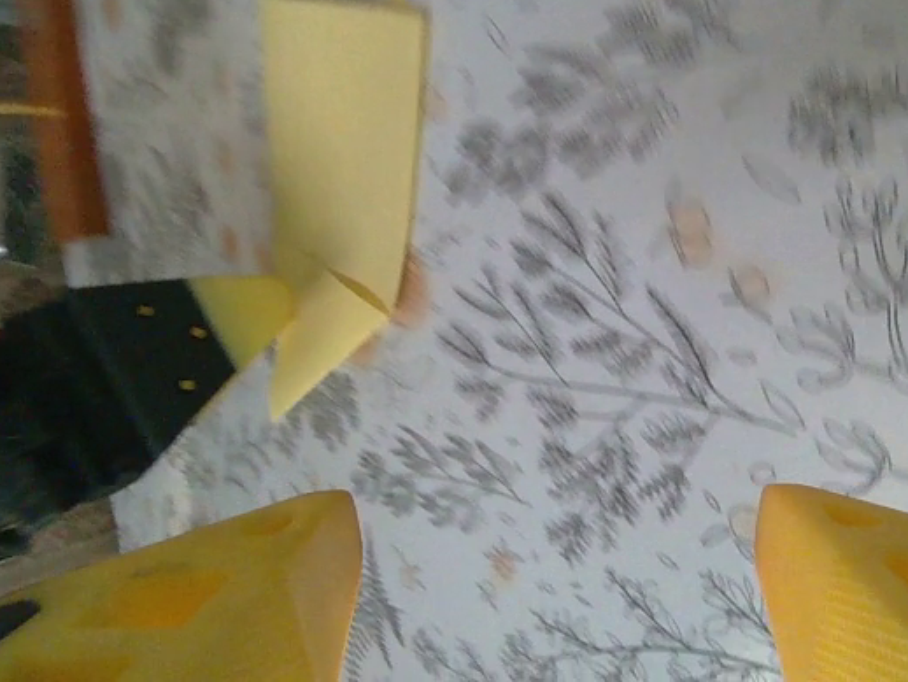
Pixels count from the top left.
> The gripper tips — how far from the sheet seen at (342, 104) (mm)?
199
